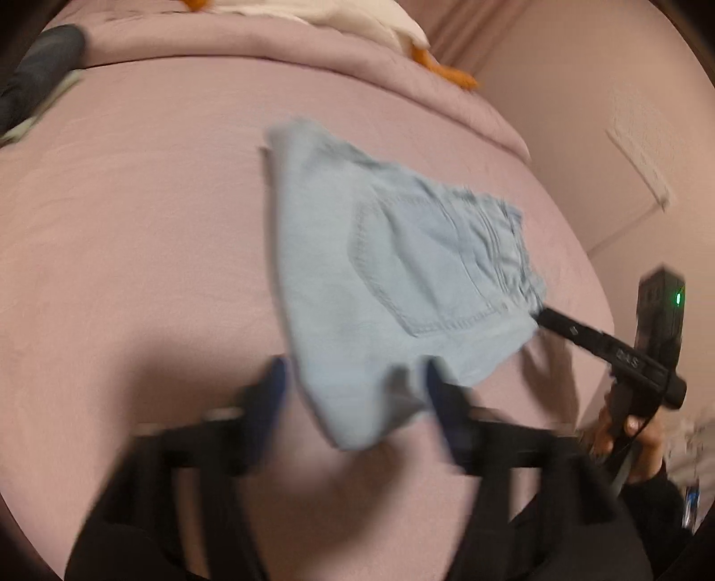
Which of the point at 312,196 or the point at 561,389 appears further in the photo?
the point at 561,389

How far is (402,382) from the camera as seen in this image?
13.9 centimetres

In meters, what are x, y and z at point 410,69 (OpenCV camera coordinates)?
(0.115, -0.482, 0.444)

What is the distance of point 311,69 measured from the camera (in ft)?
1.202

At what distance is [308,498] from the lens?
96mm

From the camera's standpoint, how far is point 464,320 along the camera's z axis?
0.611 ft

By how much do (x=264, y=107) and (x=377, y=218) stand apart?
7.49 inches

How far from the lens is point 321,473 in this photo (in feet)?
0.343

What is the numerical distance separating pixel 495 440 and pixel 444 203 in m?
0.220

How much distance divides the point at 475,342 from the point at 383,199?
12.7 centimetres

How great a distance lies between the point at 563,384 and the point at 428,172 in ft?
0.981

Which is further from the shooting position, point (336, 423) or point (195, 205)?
point (195, 205)

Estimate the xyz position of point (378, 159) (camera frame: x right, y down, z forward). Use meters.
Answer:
(0.023, -0.139, 0.265)

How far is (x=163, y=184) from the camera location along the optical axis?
0.455 ft

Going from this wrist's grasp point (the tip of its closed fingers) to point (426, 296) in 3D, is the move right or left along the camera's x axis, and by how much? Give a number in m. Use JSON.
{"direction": "right", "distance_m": 0.046}

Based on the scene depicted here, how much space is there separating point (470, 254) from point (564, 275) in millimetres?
317

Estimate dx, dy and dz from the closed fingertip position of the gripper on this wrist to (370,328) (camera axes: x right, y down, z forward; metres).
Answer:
(0.008, -0.014, 0.018)

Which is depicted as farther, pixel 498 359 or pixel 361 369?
pixel 498 359

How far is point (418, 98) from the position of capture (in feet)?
1.553

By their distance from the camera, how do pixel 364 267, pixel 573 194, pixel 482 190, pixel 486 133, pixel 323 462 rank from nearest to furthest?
pixel 323 462, pixel 364 267, pixel 482 190, pixel 486 133, pixel 573 194

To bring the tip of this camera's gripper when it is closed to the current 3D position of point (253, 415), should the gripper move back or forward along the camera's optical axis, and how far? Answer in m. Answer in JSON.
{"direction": "back", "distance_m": 0.057}

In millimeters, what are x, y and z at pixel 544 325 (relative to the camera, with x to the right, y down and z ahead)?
(177, 32, 214)

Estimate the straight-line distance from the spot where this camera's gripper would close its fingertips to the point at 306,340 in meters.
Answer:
0.027

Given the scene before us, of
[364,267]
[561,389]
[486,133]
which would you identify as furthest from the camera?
[486,133]

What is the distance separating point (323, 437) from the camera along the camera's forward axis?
11.4cm

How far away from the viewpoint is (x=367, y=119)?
31.7 centimetres

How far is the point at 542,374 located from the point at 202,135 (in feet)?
1.259
